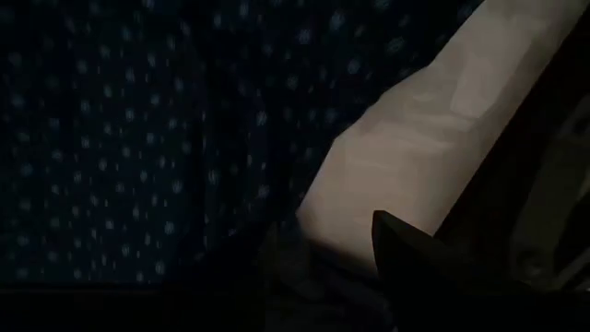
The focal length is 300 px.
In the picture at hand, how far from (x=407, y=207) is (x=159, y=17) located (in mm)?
158

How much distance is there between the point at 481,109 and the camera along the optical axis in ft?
0.442

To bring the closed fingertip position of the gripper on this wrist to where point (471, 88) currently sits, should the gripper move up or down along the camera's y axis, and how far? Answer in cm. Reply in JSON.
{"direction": "up", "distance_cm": 5.3}

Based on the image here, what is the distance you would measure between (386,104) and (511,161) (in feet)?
0.207

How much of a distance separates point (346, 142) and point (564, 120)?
0.091 meters

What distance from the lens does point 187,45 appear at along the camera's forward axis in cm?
14.2

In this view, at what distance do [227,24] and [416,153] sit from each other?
10.9 cm

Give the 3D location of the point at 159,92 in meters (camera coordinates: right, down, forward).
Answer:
(-0.072, -0.039, 0.156)

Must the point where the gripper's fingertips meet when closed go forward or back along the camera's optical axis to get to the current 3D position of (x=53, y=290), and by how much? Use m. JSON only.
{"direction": "back", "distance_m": 0.075}

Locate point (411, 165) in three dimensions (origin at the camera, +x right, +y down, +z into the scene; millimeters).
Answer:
(60, -1, 154)

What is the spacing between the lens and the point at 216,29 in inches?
5.33

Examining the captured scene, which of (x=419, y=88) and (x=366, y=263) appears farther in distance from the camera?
(x=366, y=263)

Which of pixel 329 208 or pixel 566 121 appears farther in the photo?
pixel 329 208

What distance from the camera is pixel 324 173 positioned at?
0.162m

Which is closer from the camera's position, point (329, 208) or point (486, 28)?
point (486, 28)

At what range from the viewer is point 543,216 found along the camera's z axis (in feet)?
0.441

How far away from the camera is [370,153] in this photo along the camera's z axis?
153 millimetres

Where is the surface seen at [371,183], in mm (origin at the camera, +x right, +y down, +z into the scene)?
(41, 8, 162)

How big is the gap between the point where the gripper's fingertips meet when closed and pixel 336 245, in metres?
0.085

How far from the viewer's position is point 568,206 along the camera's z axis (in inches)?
5.14

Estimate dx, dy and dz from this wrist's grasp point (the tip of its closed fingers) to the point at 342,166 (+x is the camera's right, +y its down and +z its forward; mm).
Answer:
(14, -19, 50)

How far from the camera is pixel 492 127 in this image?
139 millimetres

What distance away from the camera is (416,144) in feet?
0.485

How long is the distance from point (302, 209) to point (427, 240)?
0.101 metres

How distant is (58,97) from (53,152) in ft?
0.125
